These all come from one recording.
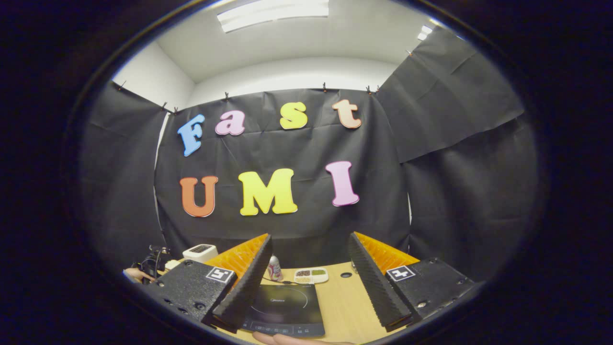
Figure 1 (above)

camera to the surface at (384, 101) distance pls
Around 41.5 inches
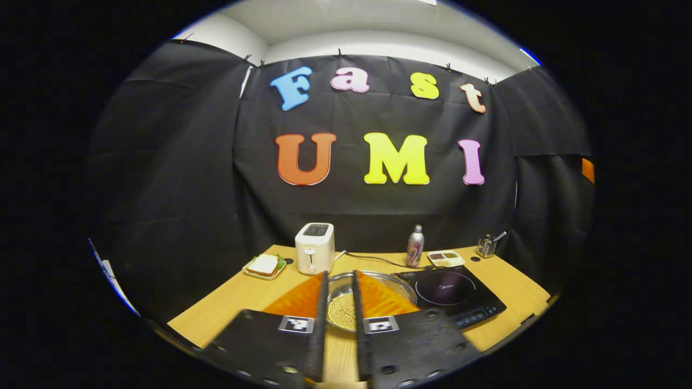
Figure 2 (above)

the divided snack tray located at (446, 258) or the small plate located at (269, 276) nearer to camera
The small plate
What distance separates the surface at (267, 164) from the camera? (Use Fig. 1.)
Around 40.0 inches
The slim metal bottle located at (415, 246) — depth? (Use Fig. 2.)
Around 22.8 inches
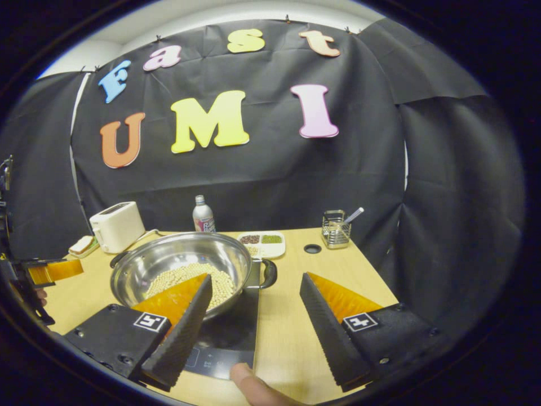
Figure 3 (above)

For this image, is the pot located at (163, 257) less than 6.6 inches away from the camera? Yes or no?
No
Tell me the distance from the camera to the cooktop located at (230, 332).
Around 8.6 inches
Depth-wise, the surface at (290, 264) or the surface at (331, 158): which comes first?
The surface at (290, 264)
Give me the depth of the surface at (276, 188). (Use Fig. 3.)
Around 31.7 inches
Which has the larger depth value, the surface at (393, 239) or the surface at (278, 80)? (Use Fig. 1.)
The surface at (278, 80)
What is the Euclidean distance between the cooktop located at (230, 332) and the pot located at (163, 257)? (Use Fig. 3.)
Around 11.1 inches
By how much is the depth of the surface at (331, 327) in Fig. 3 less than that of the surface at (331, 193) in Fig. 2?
31.4 inches
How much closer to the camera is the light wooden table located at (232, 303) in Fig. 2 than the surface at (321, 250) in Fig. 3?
8.8 inches
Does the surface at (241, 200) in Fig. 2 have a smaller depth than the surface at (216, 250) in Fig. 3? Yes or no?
No
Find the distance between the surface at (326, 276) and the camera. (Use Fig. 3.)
Around 16.3 inches
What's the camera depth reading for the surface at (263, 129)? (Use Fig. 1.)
Around 42.2 inches
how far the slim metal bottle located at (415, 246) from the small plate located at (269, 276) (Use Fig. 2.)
Around 20.6 inches
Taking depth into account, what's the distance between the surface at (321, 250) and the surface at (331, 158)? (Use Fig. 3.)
Around 18.9 inches
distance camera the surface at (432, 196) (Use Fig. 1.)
Around 27.3 inches
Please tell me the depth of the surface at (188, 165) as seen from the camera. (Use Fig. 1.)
Around 35.7 inches
